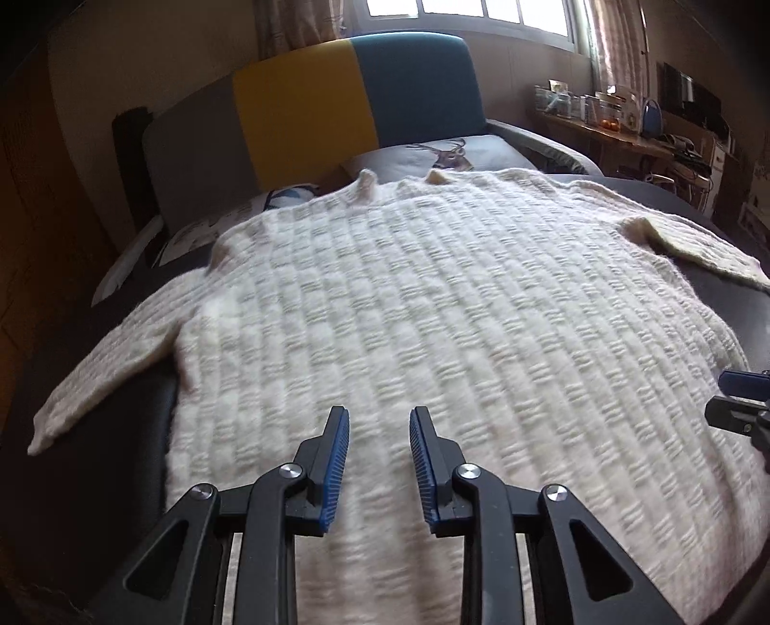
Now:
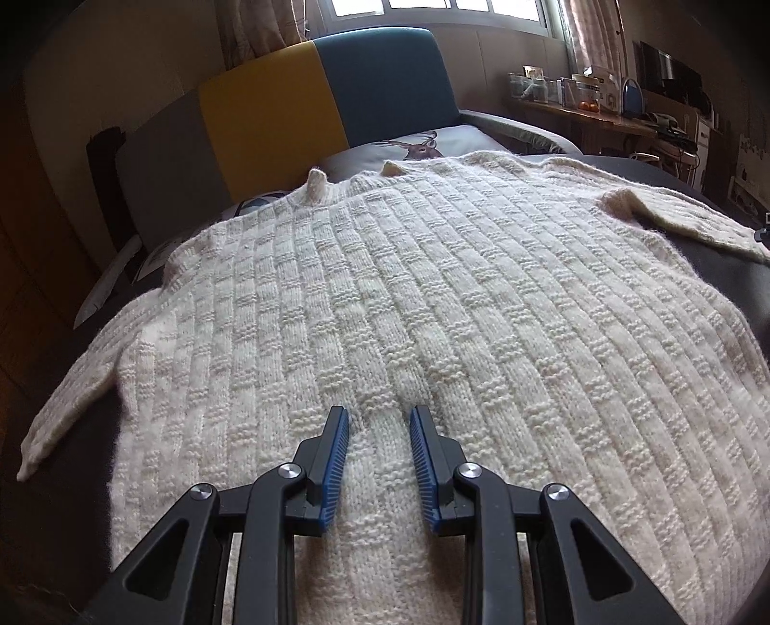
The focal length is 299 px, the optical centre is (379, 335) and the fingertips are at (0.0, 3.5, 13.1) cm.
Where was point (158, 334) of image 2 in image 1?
[219, 310]
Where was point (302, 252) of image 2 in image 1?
[363, 247]
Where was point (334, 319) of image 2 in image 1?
[405, 309]
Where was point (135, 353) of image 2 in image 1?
[199, 327]
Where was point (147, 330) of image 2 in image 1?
[207, 305]
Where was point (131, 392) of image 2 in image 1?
[194, 365]
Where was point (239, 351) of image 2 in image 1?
[311, 332]
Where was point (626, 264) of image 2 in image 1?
[639, 284]
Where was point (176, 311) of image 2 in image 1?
[235, 291]
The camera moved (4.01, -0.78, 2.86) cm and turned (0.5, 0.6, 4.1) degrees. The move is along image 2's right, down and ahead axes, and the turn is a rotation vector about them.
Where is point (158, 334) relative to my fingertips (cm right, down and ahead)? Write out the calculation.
Match in image 1: (219, 310)
Lens distortion: too large to triangulate
Depth by eye ≈ 18.6 cm
Right of the camera ≈ -17.2 cm
Down from the camera ≈ -0.1 cm
Offset = (right, down, depth) − fingertips = (-17.2, -0.1, 18.6) − (0.0, 3.5, 13.1) = (-17.2, -3.6, 5.5) cm
Between the fingers? no
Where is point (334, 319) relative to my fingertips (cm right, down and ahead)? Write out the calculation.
Match in image 1: (405, 309)
Lens distortion: small
Without the rotation = (405, 309) rotated by (-0.5, -0.6, -4.1) degrees = (400, 310)
Shift in x = 400 − 334 = 66 px
Pixels from centre = 400 − 379 = 21 px
Depth = (focal length × move right − pixels from centre × move ahead) / shift = (299 × 4.01 − 21 × 2.86) / 66 = (1198.99 − 60.06) / 66 = 1138.93 / 66 = 17.3 cm
Right of the camera = (x − centre x) × depth / focal length = (334 − 379) × 17.3 / 299 = -2.6 cm
Down from the camera = (y − centre y) × depth / focal length = (319 − 335) × 17.3 / 299 = -0.9 cm
Offset = (right, down, depth) − fingertips = (-2.6, -0.9, 17.3) − (0.0, 3.5, 13.1) = (-2.6, -4.4, 4.2) cm
Between the fingers? no
